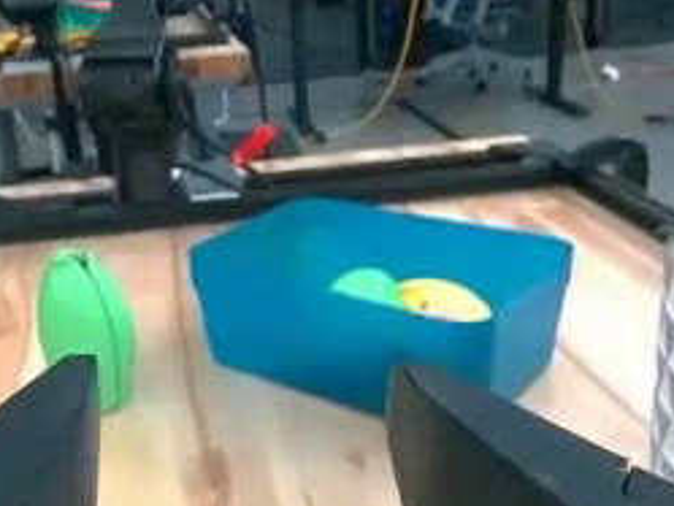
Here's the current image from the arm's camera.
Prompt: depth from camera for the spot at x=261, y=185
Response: Approximately 78.4 cm.

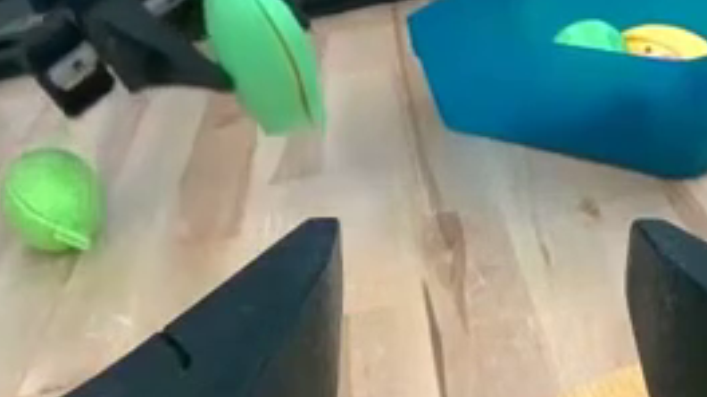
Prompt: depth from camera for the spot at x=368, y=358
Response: Approximately 35.7 cm.

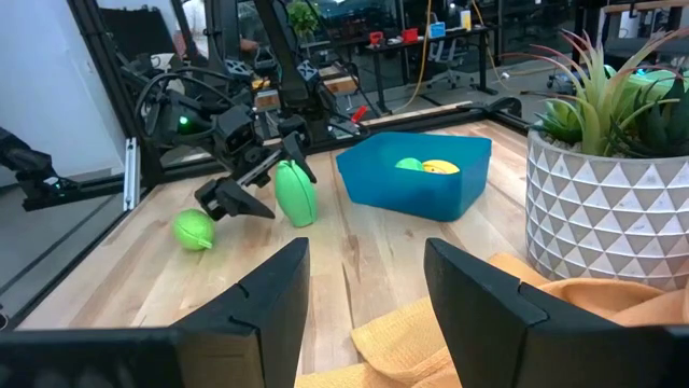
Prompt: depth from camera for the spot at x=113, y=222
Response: Approximately 60.3 cm.

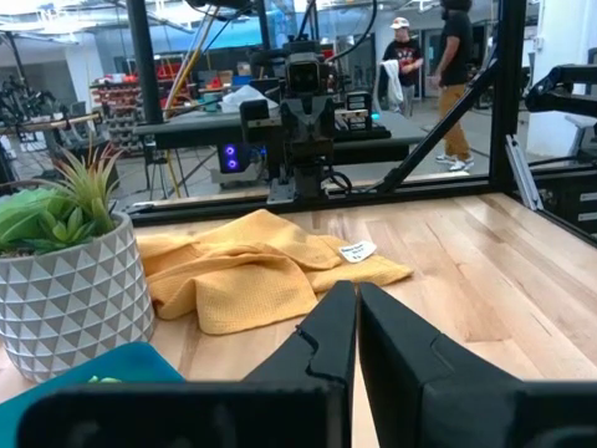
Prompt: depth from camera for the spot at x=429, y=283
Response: Approximately 36.6 cm.

